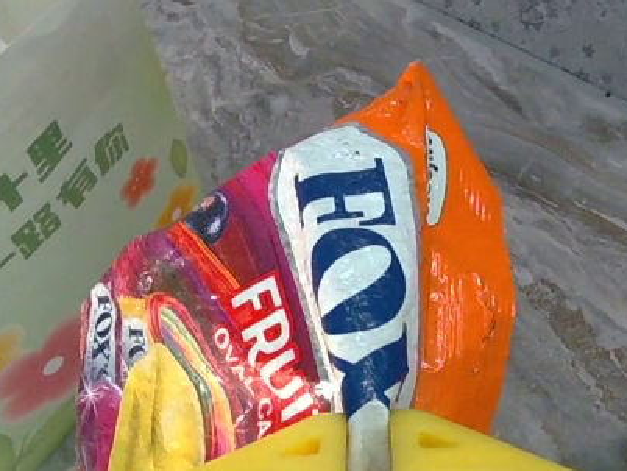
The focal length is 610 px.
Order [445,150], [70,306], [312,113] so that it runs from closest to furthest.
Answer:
[445,150] → [70,306] → [312,113]

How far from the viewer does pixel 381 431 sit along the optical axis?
8.8cm

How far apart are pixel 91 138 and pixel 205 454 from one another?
0.570 ft

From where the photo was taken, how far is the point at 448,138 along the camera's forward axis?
0.131 m

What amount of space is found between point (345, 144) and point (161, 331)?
2.44 inches

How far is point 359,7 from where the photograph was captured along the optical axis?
1.909ft

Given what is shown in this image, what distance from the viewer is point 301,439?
0.083 meters

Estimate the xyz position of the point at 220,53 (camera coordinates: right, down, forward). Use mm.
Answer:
(-84, -166, 559)

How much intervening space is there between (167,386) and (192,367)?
0.010m

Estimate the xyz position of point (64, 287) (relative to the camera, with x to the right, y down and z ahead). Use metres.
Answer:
(-0.118, 0.025, 0.301)

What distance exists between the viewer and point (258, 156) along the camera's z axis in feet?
1.646

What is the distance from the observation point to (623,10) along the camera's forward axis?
0.472m

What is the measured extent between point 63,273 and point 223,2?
0.387 meters

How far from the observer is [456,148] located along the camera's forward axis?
131 millimetres

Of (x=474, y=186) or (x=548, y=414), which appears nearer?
(x=474, y=186)

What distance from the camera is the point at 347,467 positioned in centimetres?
8.2

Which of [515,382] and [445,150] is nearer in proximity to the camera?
[445,150]

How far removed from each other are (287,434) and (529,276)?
39.0 cm

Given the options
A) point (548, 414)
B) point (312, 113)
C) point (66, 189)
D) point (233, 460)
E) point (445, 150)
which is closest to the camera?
point (233, 460)

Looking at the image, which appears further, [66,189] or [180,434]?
[66,189]

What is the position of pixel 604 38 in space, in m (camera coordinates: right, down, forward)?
(0.252, -0.171, 0.502)

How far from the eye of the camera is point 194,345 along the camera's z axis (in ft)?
0.448

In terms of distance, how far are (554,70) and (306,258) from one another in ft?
1.636
